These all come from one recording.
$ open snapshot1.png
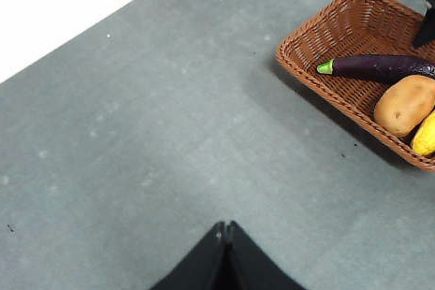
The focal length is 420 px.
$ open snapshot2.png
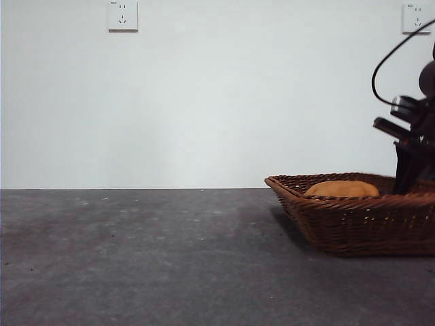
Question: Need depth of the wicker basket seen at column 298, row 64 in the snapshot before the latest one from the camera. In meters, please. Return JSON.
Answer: {"value_m": 0.651}

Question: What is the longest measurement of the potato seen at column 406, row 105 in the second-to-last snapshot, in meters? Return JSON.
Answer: {"value_m": 0.090}

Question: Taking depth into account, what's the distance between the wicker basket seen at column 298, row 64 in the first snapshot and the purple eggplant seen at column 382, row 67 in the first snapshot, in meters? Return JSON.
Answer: {"value_m": 0.122}

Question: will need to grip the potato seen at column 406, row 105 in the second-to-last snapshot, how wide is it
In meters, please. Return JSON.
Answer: {"value_m": 0.059}

